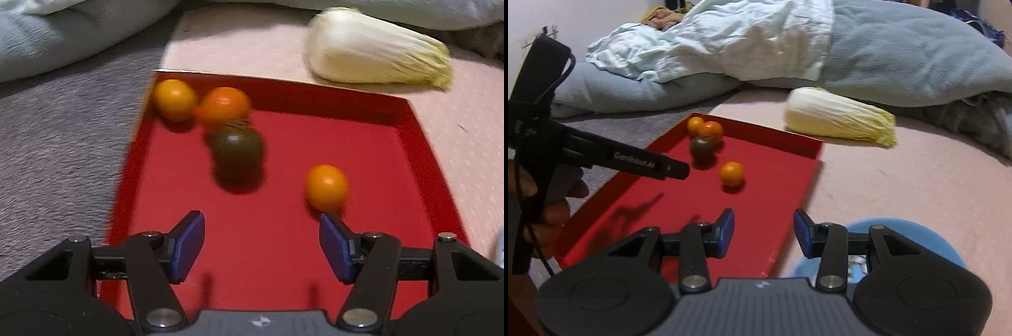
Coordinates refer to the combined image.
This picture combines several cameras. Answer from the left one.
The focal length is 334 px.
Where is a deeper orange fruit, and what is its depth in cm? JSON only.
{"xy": [224, 106], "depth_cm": 24.9}
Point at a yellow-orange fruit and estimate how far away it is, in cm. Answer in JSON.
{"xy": [175, 98], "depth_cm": 26.1}
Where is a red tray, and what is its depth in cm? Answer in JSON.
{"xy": [375, 217], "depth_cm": 24.5}
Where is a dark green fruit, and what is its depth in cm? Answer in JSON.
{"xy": [238, 148], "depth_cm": 22.7}
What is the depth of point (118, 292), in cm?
17.1
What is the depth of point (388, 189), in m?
0.266
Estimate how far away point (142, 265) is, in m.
0.081
